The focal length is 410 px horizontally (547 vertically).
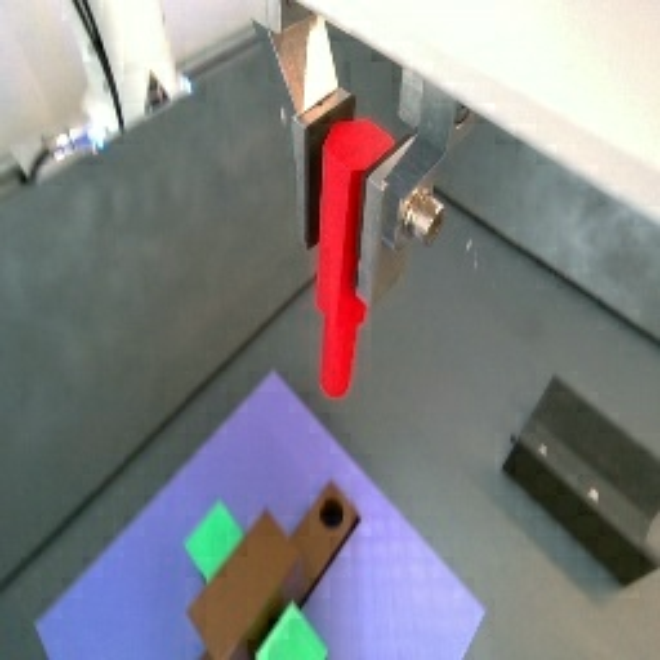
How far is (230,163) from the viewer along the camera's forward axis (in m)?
0.457

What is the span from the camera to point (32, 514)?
14.08 inches

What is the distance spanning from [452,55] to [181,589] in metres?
0.315

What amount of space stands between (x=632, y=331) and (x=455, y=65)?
1.759 feet

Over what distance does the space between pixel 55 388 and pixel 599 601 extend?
19.78 inches

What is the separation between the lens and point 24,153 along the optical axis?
2.122 ft

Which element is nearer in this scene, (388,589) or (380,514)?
(388,589)

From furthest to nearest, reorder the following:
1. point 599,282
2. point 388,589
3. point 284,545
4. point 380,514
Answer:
1. point 599,282
2. point 380,514
3. point 388,589
4. point 284,545

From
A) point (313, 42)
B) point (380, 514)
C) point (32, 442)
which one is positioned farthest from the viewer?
point (32, 442)

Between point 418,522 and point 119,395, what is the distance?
303mm

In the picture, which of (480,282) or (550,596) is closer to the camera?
(550,596)

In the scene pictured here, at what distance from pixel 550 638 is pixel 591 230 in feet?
1.197

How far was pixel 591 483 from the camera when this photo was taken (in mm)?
384

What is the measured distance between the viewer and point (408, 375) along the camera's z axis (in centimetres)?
45.2

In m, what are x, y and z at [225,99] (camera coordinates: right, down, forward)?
(-0.109, -0.198, 0.454)

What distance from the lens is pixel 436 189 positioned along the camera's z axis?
0.606m

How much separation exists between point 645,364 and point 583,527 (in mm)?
204

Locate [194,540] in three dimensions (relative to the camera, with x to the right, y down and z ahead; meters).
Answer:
(-0.083, 0.101, 0.262)

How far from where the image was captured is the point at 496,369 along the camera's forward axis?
455mm

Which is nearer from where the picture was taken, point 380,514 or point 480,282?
point 380,514

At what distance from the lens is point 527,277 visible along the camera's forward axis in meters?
0.524

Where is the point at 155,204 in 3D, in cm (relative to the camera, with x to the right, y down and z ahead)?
(-17.2, -9.9, 41.5)

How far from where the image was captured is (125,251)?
0.400 metres
